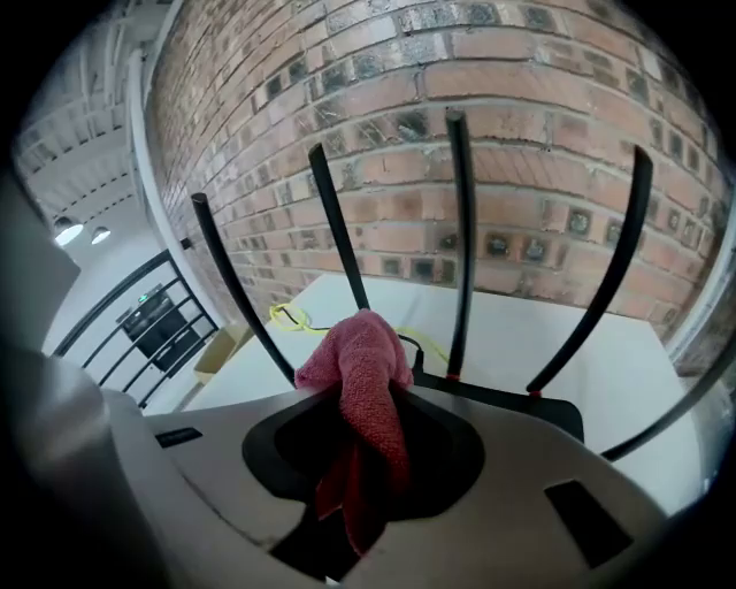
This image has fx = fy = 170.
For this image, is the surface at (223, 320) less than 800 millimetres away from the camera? no
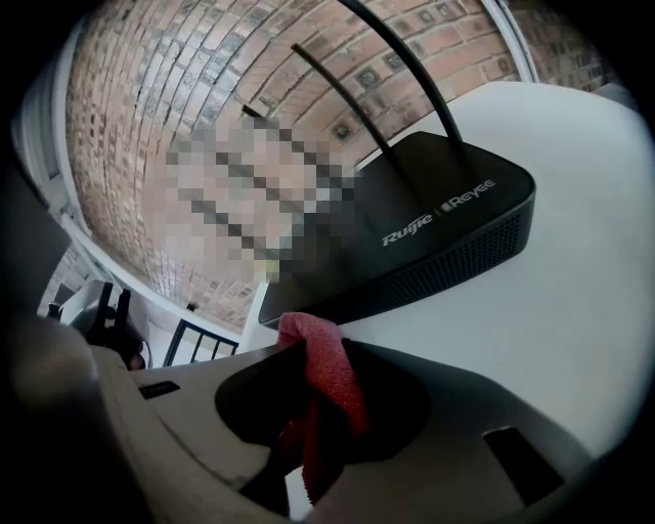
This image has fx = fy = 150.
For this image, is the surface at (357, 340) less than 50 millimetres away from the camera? no
